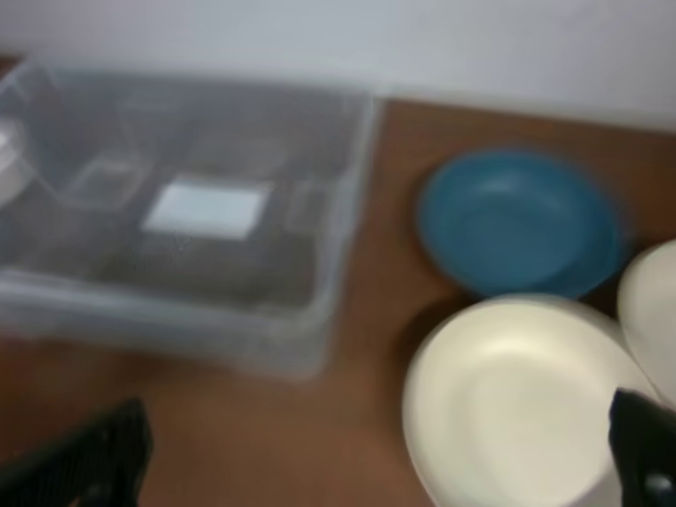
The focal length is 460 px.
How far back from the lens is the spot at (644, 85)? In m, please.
0.57 metres
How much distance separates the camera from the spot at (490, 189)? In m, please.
0.52 metres
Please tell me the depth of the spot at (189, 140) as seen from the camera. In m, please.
0.57 metres
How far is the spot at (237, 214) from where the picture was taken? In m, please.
0.53 metres
